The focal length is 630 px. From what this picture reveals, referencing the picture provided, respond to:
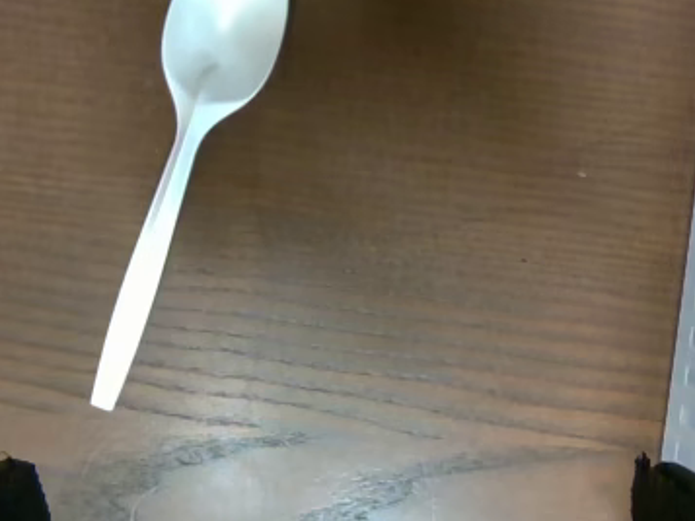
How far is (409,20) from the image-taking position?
0.215 meters

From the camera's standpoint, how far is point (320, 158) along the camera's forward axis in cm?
21.7

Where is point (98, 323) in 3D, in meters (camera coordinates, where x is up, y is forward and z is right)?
(-0.022, 0.216, -0.086)

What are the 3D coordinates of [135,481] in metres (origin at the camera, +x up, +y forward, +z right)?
(-0.078, 0.220, -0.075)

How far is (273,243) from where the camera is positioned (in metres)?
0.218

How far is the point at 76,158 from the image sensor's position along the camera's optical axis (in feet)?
0.692

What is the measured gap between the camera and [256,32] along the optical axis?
0.208m

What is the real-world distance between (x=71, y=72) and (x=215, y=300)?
9.0 centimetres

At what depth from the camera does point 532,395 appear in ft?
0.747

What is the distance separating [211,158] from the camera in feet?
0.703

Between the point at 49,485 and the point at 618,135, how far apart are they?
235mm

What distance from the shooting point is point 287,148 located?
216 millimetres

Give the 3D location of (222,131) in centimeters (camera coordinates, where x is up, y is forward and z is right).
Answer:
(4.4, 21.4, -4.2)

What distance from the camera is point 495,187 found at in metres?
0.221

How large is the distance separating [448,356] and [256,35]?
0.128 metres

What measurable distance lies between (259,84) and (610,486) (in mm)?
191

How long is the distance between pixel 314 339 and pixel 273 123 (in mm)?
76

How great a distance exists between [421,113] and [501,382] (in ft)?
0.324
